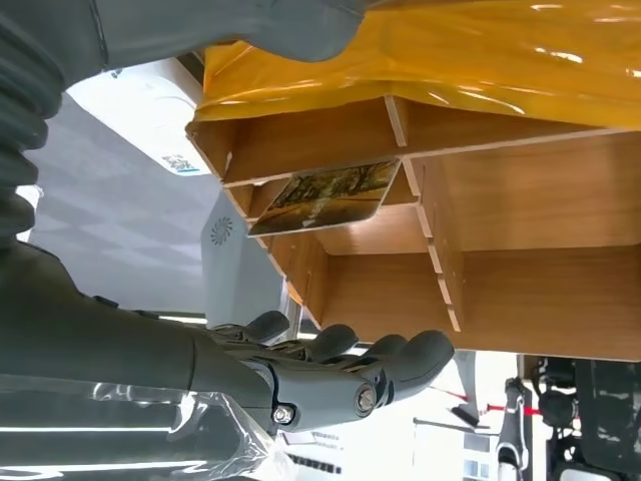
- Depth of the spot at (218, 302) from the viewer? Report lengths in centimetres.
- 132.8 cm
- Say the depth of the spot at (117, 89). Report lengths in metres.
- 0.253 m
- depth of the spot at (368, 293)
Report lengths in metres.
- 0.301 m
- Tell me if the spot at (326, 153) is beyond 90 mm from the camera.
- yes
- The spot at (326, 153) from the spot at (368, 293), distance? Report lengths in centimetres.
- 13.0 cm
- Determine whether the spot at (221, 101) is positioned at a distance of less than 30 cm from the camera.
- yes
